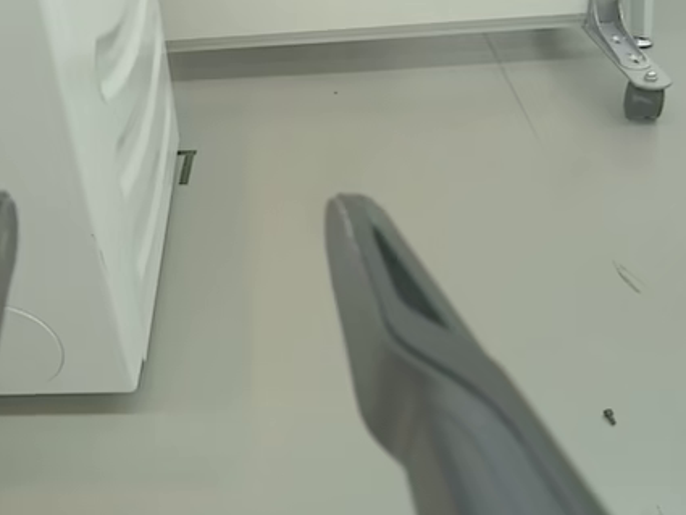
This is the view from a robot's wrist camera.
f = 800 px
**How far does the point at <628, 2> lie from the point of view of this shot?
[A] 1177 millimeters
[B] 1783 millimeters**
[A]

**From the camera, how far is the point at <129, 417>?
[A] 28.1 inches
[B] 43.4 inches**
[A]

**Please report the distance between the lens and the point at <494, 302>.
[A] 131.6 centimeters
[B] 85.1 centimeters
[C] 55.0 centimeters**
[B]

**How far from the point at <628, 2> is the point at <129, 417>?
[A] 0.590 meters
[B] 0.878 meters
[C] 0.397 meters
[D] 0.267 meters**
[B]

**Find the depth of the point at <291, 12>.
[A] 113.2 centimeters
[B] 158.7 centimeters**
[A]

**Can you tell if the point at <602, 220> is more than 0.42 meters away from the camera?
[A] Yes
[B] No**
[A]

